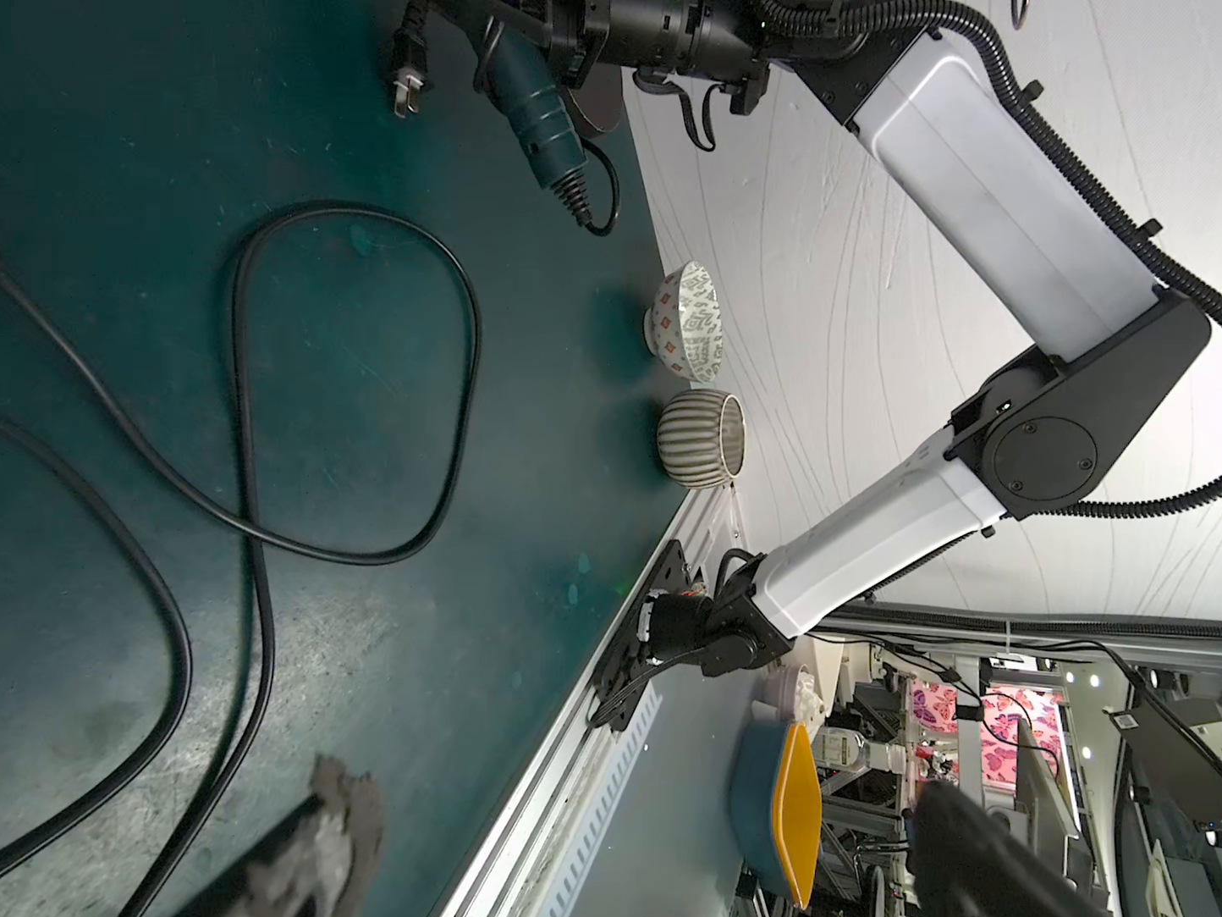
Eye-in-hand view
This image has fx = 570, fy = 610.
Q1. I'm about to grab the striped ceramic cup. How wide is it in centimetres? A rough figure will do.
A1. approximately 10 centimeters

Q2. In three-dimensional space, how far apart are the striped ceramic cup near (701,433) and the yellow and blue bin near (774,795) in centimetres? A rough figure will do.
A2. approximately 47 centimeters

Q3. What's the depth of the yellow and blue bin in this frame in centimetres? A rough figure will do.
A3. approximately 74 centimeters

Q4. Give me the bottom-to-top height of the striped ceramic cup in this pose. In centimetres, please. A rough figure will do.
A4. approximately 7 centimeters

